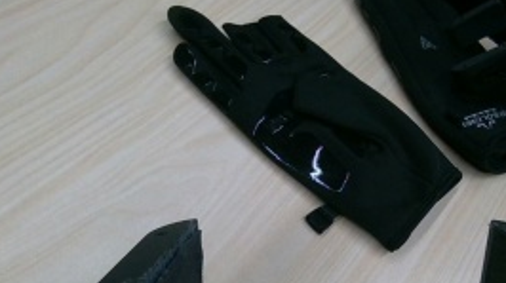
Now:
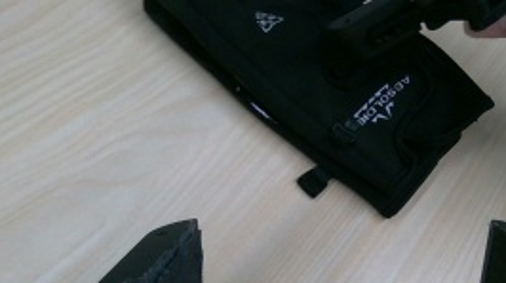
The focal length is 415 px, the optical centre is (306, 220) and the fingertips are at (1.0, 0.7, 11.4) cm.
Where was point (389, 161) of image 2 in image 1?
[392, 199]
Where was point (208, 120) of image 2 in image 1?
[226, 154]
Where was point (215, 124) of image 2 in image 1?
[233, 157]
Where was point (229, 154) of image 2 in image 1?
[245, 184]
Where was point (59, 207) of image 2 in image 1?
[99, 235]
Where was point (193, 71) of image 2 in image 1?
[211, 111]
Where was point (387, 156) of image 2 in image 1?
[390, 195]
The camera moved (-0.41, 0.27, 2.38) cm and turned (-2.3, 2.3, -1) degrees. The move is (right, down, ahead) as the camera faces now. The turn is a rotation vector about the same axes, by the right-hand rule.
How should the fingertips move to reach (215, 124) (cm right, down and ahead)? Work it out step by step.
Match in image 1: (233, 157)
Lens distortion: small
With the camera's turn undone = (233, 157) rotated by (2.3, -2.3, 1) degrees = (216, 138)
Shift in y = 138 − 124 = 14 px
Pixels from centre = 138 − 220 = -82 px
Depth = (focal length × move down − pixels from centre × move ahead) ÷ shift = (415 × 0.27 − (-82) × 2.38) ÷ 14 = (112.05 − (-195.16)) ÷ 14 = 307.21 ÷ 14 = 21.9 cm
Right of the camera = (x − centre x) × depth ÷ focal length = (215 − 306) × 21.9 ÷ 415 = -4.8 cm
Down from the camera = (y − centre y) × depth ÷ focal length = (124 − 220) × 21.9 ÷ 415 = -5.1 cm
Offset = (right, down, depth) − fingertips = (-4.8, -5.1, 21.9) − (1.0, 0.7, 11.4) = (-5.8, -5.8, 10.5) cm
Between the fingers? no
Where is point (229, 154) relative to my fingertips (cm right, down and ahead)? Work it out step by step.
Match in image 1: (245, 184)
Lens distortion: small, but the parallax is too slight for a reliable depth
Estimated depth ≈ 21.9 cm
Right of the camera = (x − centre x) × depth ÷ focal length = (229 − 306) × 21.9 ÷ 415 = -4.1 cm
Down from the camera = (y − centre y) × depth ÷ focal length = (154 − 220) × 21.9 ÷ 415 = -3.5 cm
Offset = (right, down, depth) − fingertips = (-4.1, -3.5, 21.9) − (1.0, 0.7, 11.4) = (-5.1, -4.2, 10.5) cm
Between the fingers? no
